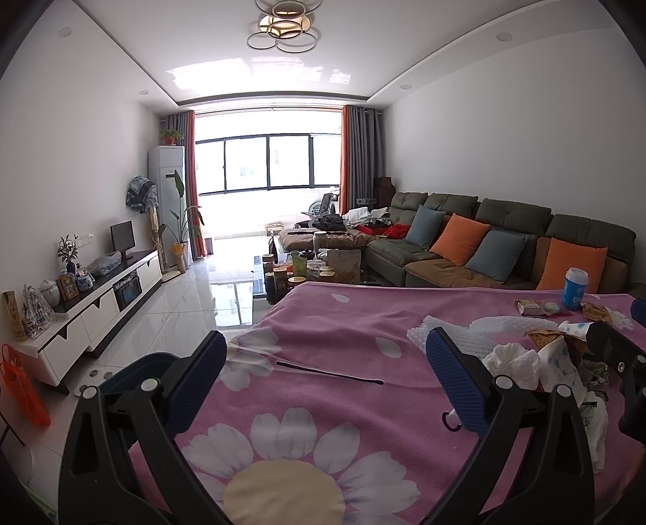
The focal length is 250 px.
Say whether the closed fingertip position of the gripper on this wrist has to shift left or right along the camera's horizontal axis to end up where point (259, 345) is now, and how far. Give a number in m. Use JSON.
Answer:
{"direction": "left", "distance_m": 0.085}

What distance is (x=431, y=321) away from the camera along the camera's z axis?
290 mm

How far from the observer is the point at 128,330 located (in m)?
1.424

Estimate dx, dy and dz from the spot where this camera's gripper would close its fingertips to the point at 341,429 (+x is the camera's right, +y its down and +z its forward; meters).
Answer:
(0.012, 0.108, 0.042)

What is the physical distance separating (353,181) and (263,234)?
2.057 meters

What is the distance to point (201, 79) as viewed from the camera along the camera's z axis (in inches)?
78.81

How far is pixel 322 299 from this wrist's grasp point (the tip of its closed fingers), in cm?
29.3

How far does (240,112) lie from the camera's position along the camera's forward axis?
3.144 m

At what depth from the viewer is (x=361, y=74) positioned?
7.528 feet

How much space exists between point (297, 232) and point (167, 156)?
6.791 ft

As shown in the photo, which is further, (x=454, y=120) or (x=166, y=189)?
(x=166, y=189)

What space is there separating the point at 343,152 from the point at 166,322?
3.179 metres

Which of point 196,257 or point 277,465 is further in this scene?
point 196,257

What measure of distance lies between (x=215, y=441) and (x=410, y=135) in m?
3.420

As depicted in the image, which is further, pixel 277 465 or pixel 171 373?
pixel 277 465

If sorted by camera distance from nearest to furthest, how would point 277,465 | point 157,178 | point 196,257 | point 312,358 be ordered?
point 277,465 < point 312,358 < point 157,178 < point 196,257

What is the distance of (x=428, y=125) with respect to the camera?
8.006 feet

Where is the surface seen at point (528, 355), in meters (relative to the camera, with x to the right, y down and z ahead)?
(0.180, 0.086, 0.155)

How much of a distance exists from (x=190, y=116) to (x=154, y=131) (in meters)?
0.587

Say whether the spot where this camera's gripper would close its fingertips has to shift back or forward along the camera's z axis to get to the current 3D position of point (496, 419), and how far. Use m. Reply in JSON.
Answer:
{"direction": "back", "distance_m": 0.086}

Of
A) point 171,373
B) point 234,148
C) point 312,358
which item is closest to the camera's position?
point 171,373

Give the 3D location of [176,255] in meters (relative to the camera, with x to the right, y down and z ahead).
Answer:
(-1.928, -0.058, 2.749)

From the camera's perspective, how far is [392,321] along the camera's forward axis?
0.339 m

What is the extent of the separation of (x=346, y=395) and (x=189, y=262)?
338.4 centimetres

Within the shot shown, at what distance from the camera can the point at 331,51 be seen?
176.8 centimetres

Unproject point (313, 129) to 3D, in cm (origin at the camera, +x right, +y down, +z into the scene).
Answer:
(-27.2, -256.1, 441.2)

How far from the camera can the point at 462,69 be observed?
1.659 m
